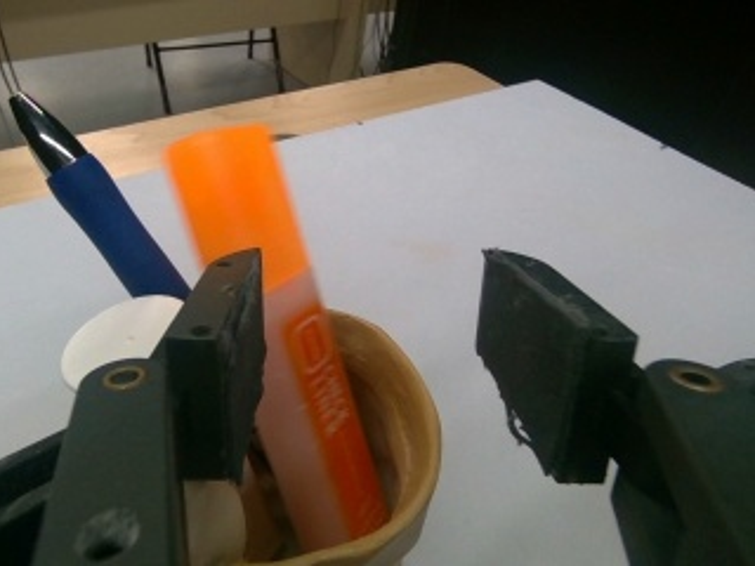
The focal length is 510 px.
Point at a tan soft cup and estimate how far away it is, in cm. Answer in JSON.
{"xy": [395, 404], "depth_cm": 12.8}
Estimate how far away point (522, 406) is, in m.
0.091
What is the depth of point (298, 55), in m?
1.877
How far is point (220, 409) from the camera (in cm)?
7.0
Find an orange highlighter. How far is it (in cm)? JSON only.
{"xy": [225, 170], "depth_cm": 11.2}
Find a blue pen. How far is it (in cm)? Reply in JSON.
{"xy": [90, 196], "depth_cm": 10.4}
